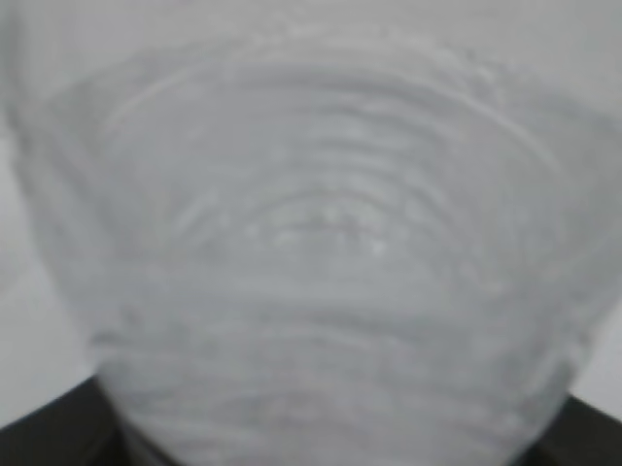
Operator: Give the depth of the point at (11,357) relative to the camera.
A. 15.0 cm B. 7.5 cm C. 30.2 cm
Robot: C. 30.2 cm
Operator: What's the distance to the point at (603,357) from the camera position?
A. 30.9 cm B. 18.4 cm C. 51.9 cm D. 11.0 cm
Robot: A. 30.9 cm
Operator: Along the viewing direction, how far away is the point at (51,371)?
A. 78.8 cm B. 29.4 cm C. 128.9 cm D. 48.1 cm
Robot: B. 29.4 cm
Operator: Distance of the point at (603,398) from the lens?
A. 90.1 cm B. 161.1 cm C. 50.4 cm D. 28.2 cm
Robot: D. 28.2 cm
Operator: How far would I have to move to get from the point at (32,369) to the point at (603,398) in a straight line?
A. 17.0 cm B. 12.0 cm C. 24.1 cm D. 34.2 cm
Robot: D. 34.2 cm
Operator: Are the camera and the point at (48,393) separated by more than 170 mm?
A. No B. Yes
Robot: B. Yes
